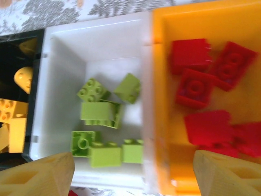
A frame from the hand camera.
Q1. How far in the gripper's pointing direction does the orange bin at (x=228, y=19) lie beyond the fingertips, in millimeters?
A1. roughly 96 millimeters

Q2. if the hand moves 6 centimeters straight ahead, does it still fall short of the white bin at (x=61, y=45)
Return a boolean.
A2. true

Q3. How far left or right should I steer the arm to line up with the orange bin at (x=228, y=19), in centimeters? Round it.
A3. right: 9 centimeters

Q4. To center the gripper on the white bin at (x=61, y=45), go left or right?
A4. left

